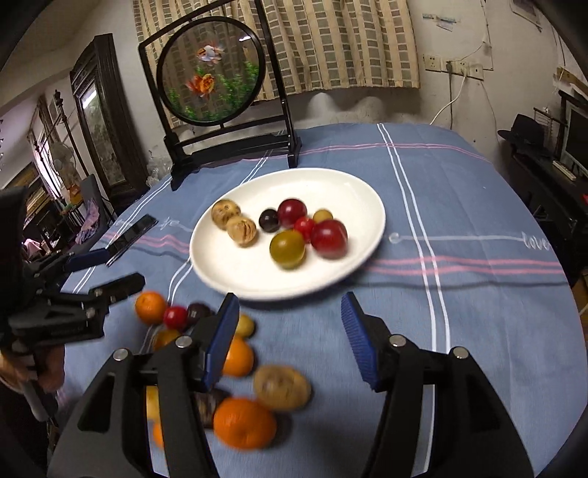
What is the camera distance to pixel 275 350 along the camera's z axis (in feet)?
0.614

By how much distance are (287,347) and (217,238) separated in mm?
193

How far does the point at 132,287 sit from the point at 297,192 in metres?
0.279

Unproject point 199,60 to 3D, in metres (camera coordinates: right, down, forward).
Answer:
(-0.217, -0.429, 0.380)

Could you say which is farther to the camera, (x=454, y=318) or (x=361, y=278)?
(x=361, y=278)

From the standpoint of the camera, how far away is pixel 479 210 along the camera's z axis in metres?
0.235

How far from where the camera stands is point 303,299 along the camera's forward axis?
0.221 m

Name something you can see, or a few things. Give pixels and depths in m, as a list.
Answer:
- white plate (235,271): 0.268 m

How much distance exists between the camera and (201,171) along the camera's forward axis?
568 millimetres

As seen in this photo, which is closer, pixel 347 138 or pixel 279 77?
pixel 279 77

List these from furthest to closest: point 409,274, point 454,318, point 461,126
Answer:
point 461,126 → point 409,274 → point 454,318

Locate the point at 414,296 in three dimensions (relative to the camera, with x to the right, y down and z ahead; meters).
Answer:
(0.119, 0.054, 0.189)

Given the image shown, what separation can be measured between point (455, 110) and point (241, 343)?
1.247 meters

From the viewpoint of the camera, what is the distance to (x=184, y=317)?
21.5 centimetres

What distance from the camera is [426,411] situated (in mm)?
111

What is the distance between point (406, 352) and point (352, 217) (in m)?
0.237

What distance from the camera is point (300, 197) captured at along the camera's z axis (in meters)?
0.350

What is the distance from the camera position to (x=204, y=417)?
0.424 ft
